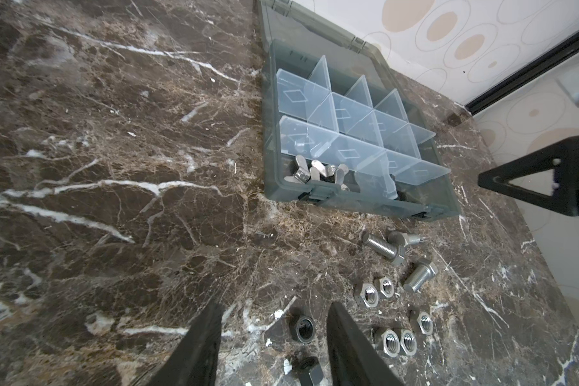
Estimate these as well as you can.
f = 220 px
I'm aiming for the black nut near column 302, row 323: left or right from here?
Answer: right
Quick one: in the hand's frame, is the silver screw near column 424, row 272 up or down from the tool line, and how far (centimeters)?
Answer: down by 12.8
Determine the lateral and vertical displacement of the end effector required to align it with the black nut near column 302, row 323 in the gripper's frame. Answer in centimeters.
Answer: right by 2.8, down by 10.8
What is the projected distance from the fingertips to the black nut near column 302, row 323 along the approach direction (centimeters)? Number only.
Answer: 6.8
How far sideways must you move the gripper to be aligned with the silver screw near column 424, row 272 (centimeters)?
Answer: right by 19.9
